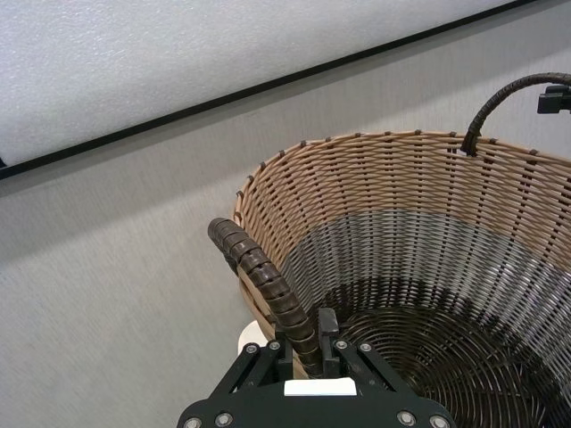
**Question:** Depth of the surface at x=334, y=217 from the viewer in inches? Roughly is fine.
**Answer:** It's 20 in away.

**Question:** Distance of the surface at x=517, y=26 from the lens in inches? Roughly is fine.
**Answer:** Its depth is about 26 in.

**Question:** What's the distance from my viewpoint to the surface at x=326, y=124 in inches? Roughly is fine.
**Answer:** I'd say 24 in.

